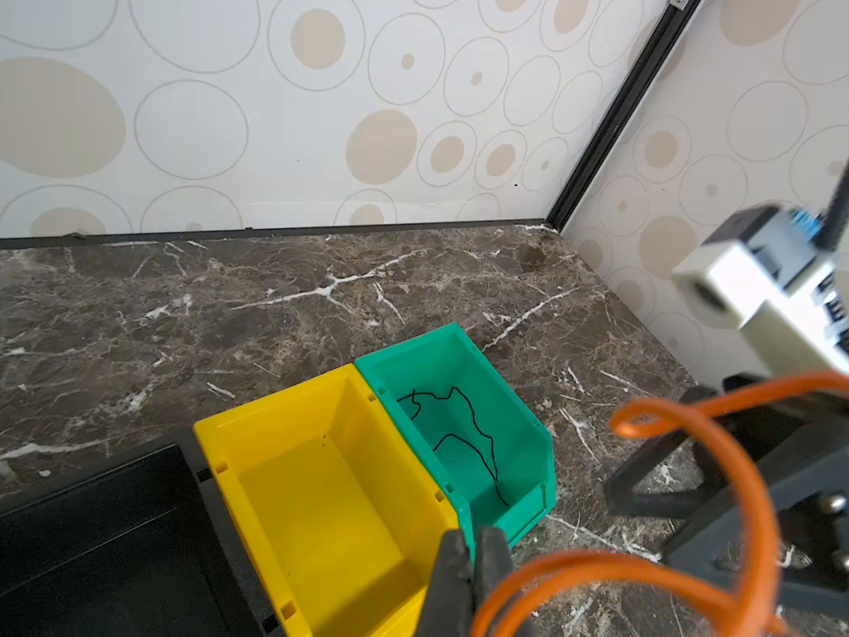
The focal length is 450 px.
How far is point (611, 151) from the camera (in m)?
0.851
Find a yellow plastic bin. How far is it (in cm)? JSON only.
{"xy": [343, 515], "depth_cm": 36.3}
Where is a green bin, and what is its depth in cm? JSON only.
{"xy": [483, 444], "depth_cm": 45.1}
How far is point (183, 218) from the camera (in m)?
0.526
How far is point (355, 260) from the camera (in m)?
0.585
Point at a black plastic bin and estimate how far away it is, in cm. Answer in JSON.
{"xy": [91, 588], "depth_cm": 27.6}
